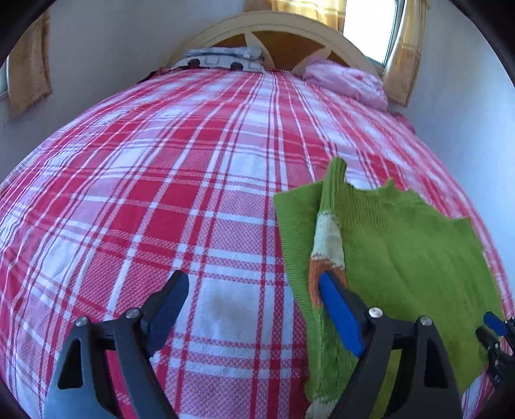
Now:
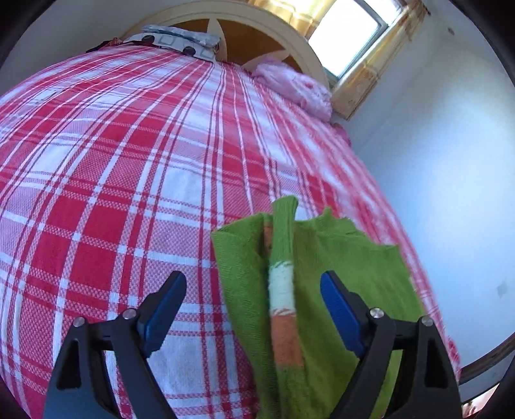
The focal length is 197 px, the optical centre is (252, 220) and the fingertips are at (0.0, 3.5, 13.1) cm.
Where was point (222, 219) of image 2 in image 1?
[287, 189]
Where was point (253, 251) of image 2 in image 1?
[310, 207]
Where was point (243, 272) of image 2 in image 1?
[298, 223]
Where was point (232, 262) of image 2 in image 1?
[289, 216]
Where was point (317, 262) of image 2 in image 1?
[383, 225]
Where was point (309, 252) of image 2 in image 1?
[373, 216]
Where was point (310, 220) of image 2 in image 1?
[373, 190]
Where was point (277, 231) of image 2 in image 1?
[323, 188]
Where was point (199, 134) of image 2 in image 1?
[259, 128]
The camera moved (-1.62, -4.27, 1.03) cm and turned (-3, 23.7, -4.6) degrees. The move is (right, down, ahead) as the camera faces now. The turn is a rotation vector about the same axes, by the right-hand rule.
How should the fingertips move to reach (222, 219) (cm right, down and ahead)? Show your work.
Same point in image 1: (287, 189)
Lens distortion: small
Corrected for the turn = (287, 189) rotated by (3, -23.7, 4.6) degrees = (207, 177)
Disparity in y = 177 - 219 = -42 px
Pixels from centre = 177 - 220 = -43 px
Depth = (focal length * move down - pixels from centre * move ahead) / disparity = (197 * (-4.27) - (-43) * 1.03) / (-42) = (-841.19 - (-44.29)) / (-42) = -796.9 / (-42) = 19.0 cm
Right of the camera = (x - centre x) * depth / focal length = (222 - 252) * 19.0 / 197 = -2.9 cm
Down from the camera = (y - centre y) * depth / focal length = (219 - 220) * 19.0 / 197 = -0.1 cm
Offset = (right, down, depth) - fingertips = (-2.9, -0.1, 19.0) - (0.0, 3.5, 13.1) = (-2.9, -3.6, 5.9) cm
Would closing now pinch that exact spot? no
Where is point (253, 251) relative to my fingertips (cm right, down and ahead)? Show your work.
Same point in image 1: (310, 207)
Lens distortion: small
Corrected for the turn = (310, 207) rotated by (3, -23.7, 4.6) degrees = (228, 198)
Disparity in y = 198 - 251 = -53 px
Pixels from centre = 198 - 220 = -22 px
Depth = (focal length * move down - pixels from centre * move ahead) / disparity = (197 * (-4.27) - (-22) * 1.03) / (-53) = (-841.19 - (-22.66)) / (-53) = -818.53 / (-53) = 15.4 cm
Right of the camera = (x - centre x) * depth / focal length = (253 - 252) * 15.4 / 197 = 0.1 cm
Down from the camera = (y - centre y) * depth / focal length = (251 - 220) * 15.4 / 197 = 2.4 cm
Offset = (right, down, depth) - fingertips = (0.1, 2.4, 15.4) - (0.0, 3.5, 13.1) = (0.1, -1.1, 2.3) cm
Would closing now pinch that exact spot? no
